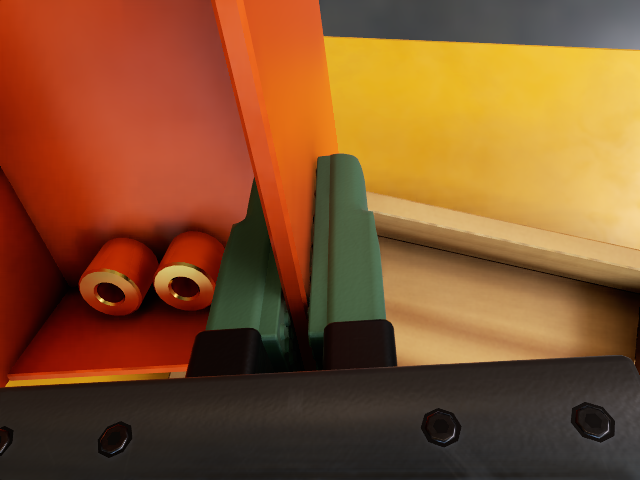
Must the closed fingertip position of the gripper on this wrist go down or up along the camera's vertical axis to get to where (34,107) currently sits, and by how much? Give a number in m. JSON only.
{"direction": "up", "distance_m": 0.045}

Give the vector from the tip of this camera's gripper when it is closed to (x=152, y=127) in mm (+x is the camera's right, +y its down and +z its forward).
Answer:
(-67, -38, 63)

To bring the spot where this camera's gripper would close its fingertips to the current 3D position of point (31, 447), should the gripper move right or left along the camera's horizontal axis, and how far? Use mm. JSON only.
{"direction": "left", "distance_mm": 39}

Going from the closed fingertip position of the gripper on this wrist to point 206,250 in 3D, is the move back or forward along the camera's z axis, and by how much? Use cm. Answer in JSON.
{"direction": "forward", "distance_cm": 8.2}

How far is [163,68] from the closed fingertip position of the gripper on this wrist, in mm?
95

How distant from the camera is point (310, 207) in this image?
0.10 metres

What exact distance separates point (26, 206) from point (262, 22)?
7.70 inches

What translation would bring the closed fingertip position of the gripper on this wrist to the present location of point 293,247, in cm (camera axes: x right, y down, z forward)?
(-0.4, 0.9, -5.0)

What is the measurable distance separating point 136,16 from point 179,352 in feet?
0.42

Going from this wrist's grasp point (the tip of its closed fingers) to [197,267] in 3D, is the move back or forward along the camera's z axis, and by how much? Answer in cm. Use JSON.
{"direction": "forward", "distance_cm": 7.2}

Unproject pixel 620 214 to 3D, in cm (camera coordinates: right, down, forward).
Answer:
(20.8, -1.8, 33.4)

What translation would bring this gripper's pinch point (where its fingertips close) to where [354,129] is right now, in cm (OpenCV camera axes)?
(2.6, -7.4, 22.5)

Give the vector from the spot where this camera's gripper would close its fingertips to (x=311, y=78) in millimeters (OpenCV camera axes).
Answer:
(-2, -35, -6)

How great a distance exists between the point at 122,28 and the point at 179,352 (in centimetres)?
12.5

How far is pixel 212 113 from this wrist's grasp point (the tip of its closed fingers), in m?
0.08

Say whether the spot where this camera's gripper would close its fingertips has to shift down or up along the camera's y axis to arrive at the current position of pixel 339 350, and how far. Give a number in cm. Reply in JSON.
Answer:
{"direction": "down", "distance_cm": 2.5}

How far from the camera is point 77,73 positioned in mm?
183

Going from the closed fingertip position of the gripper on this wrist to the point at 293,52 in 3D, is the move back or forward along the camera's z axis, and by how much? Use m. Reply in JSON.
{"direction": "back", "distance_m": 0.033}

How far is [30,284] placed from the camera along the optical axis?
0.22 meters

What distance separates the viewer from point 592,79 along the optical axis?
0.36m
